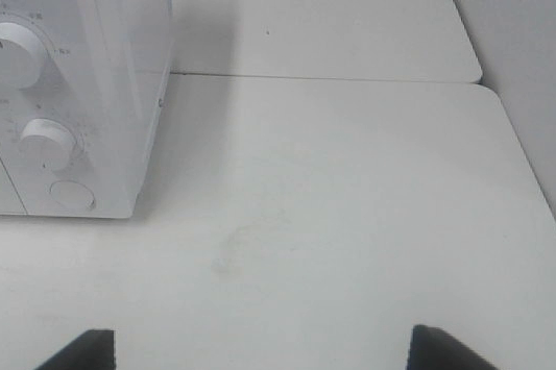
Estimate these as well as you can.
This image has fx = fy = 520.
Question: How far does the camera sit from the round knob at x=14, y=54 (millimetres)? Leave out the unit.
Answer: 305

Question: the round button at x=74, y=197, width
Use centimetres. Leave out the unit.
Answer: 3.4

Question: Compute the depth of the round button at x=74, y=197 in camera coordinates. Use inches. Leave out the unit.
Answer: 16.8

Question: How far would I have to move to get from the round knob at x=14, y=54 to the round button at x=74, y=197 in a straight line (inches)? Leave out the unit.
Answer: 5.7

